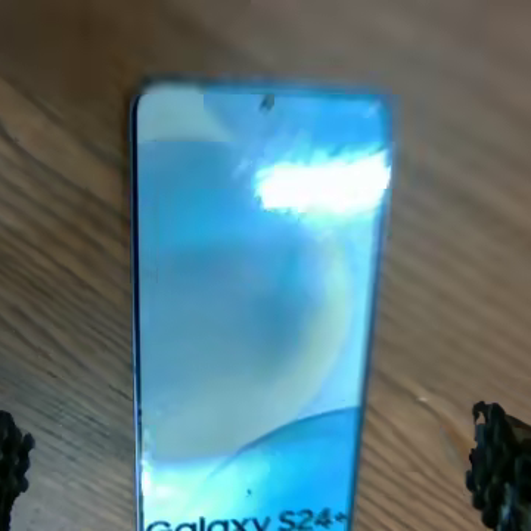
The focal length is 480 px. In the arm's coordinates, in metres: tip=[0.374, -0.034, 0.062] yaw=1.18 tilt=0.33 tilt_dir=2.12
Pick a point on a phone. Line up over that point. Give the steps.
Phone: pixel (258, 280)
Going straight down, the gripper lands at: (214, 343)
Offset right in the image ≈ 0.014 m
Offset up in the image ≈ 0.020 m
Image right, in the arm's axes = (cos(yaw), sin(yaw)) = (cos(1.18), sin(1.18)) = (0.381, 0.925)
Image up, in the arm's axes = (-sin(yaw), cos(yaw)) = (-0.925, 0.381)
Move = offset right × image right + offset up × image up = 0.014 × (0.381, 0.925) + 0.020 × (-0.925, 0.381) = (-0.013, 0.021) m
Goal = tip + move = (0.374, -0.034) + (-0.013, 0.021) = (0.361, -0.013) m
Distance to move = √((-0.013)² + 0.021²) = 0.025 m
Lined up to begin with (within 0.02 m)? 0.025 ≥ 0.02, so no
